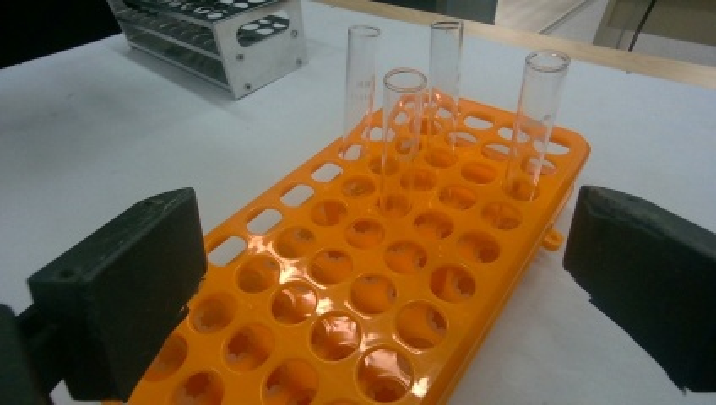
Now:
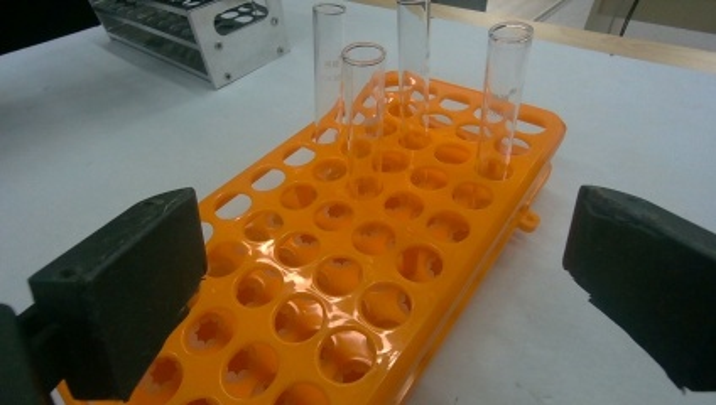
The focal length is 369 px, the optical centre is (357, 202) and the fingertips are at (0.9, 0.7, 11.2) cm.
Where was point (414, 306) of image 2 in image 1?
[449, 326]
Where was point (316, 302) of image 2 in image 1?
[351, 320]
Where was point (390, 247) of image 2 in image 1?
[422, 266]
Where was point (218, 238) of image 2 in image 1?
[251, 253]
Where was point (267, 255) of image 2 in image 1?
[300, 272]
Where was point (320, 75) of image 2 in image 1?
[351, 94]
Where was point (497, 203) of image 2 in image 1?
[526, 224]
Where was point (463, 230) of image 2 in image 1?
[490, 249]
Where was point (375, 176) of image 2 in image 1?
[404, 194]
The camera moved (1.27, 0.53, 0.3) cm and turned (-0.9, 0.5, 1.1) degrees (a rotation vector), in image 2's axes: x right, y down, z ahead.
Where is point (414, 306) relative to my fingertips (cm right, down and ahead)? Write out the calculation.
Match in image 1: (449, 326)
Lens distortion: small
With the camera's turn undone = (449, 326) rotated by (0.9, -0.5, -1.1) degrees = (447, 318)
Shift in x = 447 − 414 = 33 px
Pixels from centre = 447 − 357 = 90 px
Depth = (focal length × move right − pixels from centre × move ahead) ÷ shift = (369 × 1.27 − 90 × 0.3) ÷ 33 = (468.63 − 27) ÷ 33 = 441.63 ÷ 33 = 13.4 cm
Right of the camera = (x − centre x) × depth ÷ focal length = (414 − 357) × 13.4 ÷ 369 = 2.1 cm
Down from the camera = (y − centre y) × depth ÷ focal length = (306 − 202) × 13.4 ÷ 369 = 3.8 cm
Offset = (right, down, depth) − fingertips = (2.1, 3.8, 13.4) − (0.9, 0.7, 11.2) = (1.2, 3.1, 2.2) cm
Between the fingers? no
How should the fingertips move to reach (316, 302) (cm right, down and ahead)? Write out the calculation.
Match in image 1: (351, 320)
Lens distortion: small
With the camera's turn undone = (351, 320) rotated by (0.9, -0.5, -1.1) degrees = (350, 314)
Shift in x = 350 − 316 = 34 px
Pixels from centre = 350 − 357 = -7 px
Depth = (focal length × move right − pixels from centre × move ahead) ÷ shift = (369 × 1.27 − (-7) × 0.3) ÷ 34 = (468.63 − (-2.1)) ÷ 34 = 470.73 ÷ 34 = 13.8 cm
Right of the camera = (x − centre x) × depth ÷ focal length = (316 − 357) × 13.8 ÷ 369 = -1.5 cm
Down from the camera = (y − centre y) × depth ÷ focal length = (302 − 202) × 13.8 ÷ 369 = 3.7 cm
Offset = (right, down, depth) − fingertips = (-1.5, 3.7, 13.8) − (0.9, 0.7, 11.2) = (-2.4, 3.0, 2.6) cm
Between the fingers? no
